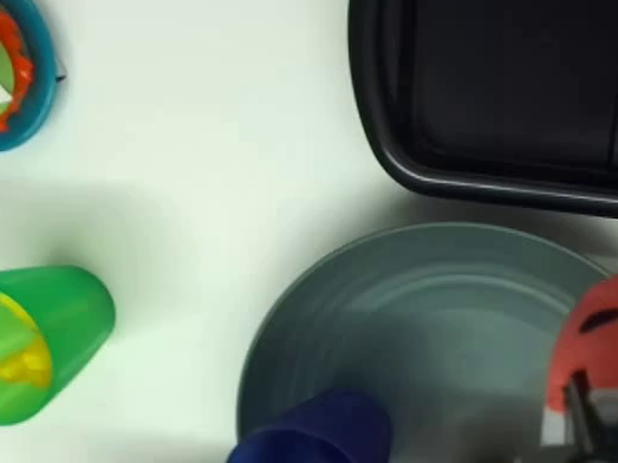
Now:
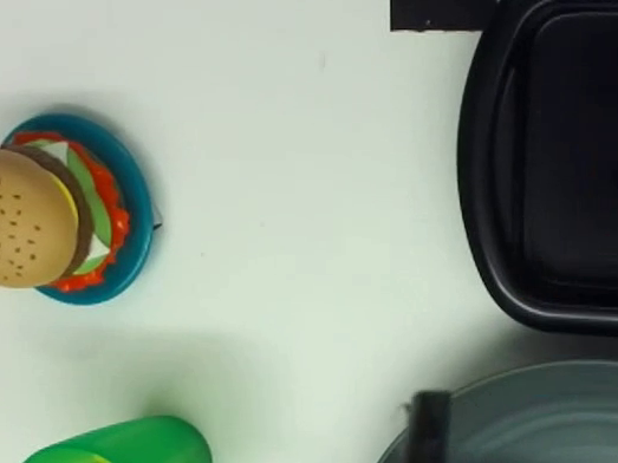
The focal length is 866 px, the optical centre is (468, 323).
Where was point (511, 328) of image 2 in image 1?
[397, 192]
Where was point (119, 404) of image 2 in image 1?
[22, 251]
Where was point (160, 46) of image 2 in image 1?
out of view
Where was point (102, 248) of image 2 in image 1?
[4, 95]
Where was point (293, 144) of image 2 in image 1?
[195, 3]
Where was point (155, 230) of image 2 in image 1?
[58, 82]
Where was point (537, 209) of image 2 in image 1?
[425, 81]
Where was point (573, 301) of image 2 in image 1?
[452, 169]
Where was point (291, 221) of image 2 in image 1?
[192, 80]
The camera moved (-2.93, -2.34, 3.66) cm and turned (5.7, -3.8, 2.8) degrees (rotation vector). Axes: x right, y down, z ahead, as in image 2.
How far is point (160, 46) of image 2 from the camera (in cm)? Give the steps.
Same point in image 1: out of view, so can't triangulate
Estimated depth ≈ 43.4 cm
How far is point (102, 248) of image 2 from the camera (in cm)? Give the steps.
Same point in image 1: (4, 95)
Lens distortion: small
Without the rotation = (4, 95) rotated by (-5.7, 3.8, -2.8) degrees = (76, 211)
Shift in y = 211 - 248 = -37 px
Pixels from centre = 211 - 323 = -112 px
Depth = (focal length × move down - pixels from centre × move ahead) / shift = (866 × (-2.34) - (-112) × 3.66) / (-37) = (-2026.44 - (-409.92)) / (-37) = -1616.52 / (-37) = 43.7 cm
